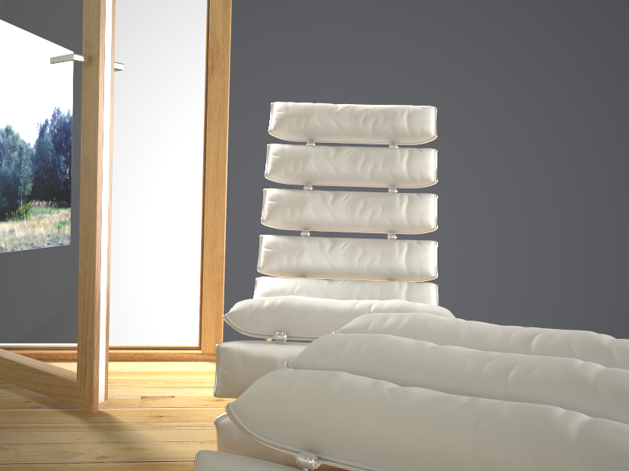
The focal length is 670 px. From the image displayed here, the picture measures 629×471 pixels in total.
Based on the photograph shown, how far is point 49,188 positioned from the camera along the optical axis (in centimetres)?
206

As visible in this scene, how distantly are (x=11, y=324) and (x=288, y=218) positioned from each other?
3.17 feet

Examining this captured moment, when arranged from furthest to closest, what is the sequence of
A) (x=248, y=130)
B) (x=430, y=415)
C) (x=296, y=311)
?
(x=248, y=130) > (x=296, y=311) > (x=430, y=415)

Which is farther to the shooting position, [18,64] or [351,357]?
[18,64]

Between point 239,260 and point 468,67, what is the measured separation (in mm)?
1196

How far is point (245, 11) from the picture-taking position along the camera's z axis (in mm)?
2581

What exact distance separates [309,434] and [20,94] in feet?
5.66

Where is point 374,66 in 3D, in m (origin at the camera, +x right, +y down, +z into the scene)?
(0.24, -0.67, 2.65)

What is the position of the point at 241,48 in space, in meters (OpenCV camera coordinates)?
(-0.28, -0.72, 2.59)

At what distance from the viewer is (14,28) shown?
2.17m

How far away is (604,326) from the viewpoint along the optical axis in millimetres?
2812

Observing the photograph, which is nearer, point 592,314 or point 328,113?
point 328,113

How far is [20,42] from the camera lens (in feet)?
7.05

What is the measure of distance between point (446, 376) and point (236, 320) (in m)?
0.74

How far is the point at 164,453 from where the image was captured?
1.68m

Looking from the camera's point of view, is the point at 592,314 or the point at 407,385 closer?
the point at 407,385

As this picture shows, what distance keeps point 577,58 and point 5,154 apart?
2197 millimetres

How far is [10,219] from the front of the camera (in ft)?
7.25

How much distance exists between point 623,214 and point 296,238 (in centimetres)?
151

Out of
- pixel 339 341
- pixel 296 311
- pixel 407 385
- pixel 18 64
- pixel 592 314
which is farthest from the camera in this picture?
pixel 592 314

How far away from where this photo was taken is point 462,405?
0.83m

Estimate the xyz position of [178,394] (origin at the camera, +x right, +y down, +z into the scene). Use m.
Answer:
(-0.43, 0.51, 2.17)

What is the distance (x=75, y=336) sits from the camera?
199 centimetres
